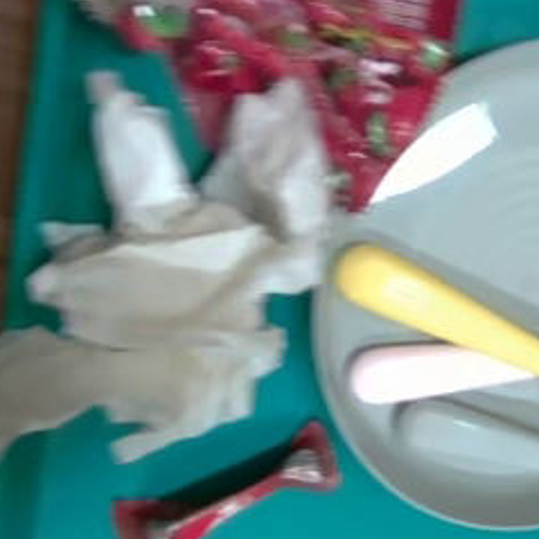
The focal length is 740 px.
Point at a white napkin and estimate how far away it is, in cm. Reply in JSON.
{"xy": [156, 285], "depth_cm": 21.2}
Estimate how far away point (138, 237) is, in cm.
21.4
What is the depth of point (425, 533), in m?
0.315
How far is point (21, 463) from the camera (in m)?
0.255
